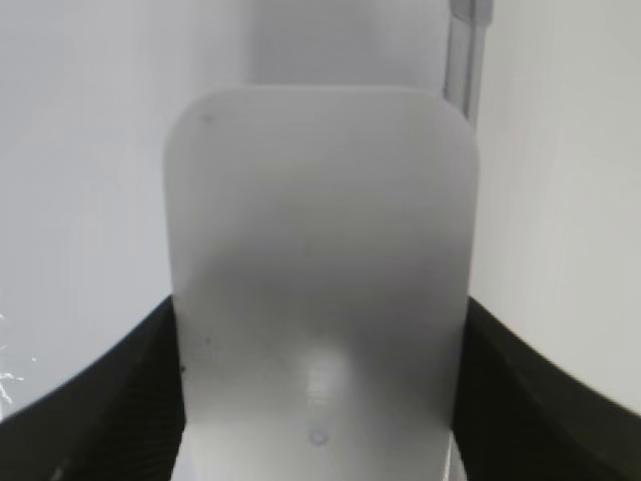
how much further back is the surface at x=139, y=293 compared to the surface at x=281, y=260
A rough figure will do.
15 centimeters.
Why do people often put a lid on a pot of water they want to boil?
The lid keeps heat in, so the water boils sooner.
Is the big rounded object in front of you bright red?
No, it's grey.
What's the distance from my viewpoint to the surface at x=79, y=335? A rough figure will do.
25 centimeters.
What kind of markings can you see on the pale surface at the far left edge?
Small, dark, branching marks
Tell me the distance from the viewpoint to the surface at x=602, y=242. A rough figure will do.
27 centimeters.
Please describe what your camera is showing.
A large, blurry grey object with rounded corners fills the middle of the view, very close to the camera. Dark shapes angle in from both lower corners, on either side of it. Behind it are pale surfaces, with a narrow grey vertical strip near the top.
Find the depth of the point at pixel x=321, y=271. A rough figure will do.
10 centimeters.
